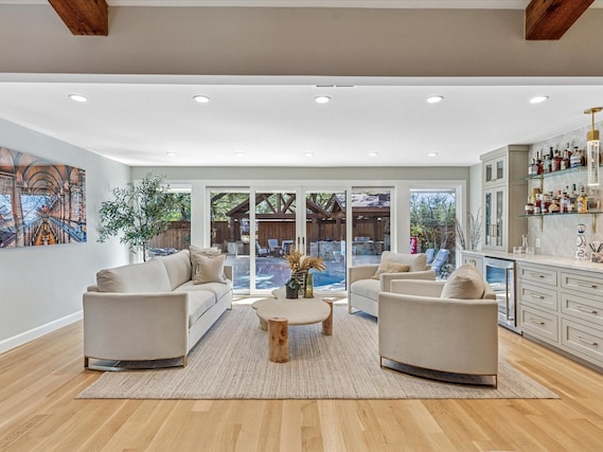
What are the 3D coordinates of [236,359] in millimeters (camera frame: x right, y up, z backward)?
(-605, -1247, -3173)

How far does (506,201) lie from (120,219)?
5539 millimetres

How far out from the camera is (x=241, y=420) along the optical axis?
2212 mm

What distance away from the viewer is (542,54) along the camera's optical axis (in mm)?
1969

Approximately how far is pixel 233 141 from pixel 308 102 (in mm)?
1600

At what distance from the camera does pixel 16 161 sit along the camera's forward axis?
140 inches

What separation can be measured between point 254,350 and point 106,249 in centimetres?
335

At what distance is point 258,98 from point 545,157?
360 cm

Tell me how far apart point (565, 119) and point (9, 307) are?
602cm

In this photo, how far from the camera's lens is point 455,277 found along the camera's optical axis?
111 inches

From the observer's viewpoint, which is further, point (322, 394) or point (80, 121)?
point (80, 121)

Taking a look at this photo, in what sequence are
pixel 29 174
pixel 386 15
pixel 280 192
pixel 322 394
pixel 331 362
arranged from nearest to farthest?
pixel 386 15
pixel 322 394
pixel 331 362
pixel 29 174
pixel 280 192

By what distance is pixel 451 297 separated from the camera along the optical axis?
9.05 ft

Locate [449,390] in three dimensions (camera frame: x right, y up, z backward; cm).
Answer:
(113, -125, -260)

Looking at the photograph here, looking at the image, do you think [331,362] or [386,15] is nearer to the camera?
[386,15]

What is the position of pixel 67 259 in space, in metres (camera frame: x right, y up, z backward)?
(-3.03, -0.44, -4.38)

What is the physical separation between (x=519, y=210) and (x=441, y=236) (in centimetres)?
170

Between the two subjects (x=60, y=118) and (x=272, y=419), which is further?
(x=60, y=118)

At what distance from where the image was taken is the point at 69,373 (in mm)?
2922

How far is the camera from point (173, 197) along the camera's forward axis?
18.1 ft

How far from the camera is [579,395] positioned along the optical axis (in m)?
2.56

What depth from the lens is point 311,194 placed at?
6.15 metres

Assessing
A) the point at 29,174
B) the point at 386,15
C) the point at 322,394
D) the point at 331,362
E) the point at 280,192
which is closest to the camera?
the point at 386,15
